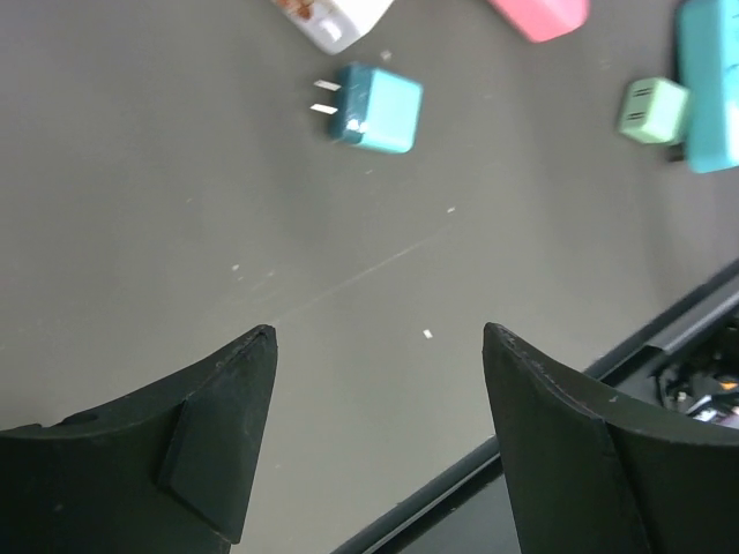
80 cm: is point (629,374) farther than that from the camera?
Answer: no
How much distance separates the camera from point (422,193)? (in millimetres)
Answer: The range from the camera to point (422,193) is 302 mm.
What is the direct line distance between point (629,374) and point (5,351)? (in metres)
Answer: The segment joining point (629,374) and point (5,351) has a length of 0.482 m.
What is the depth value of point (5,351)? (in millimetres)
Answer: In camera coordinates, point (5,351) has a depth of 225 mm.
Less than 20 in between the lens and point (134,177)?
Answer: yes
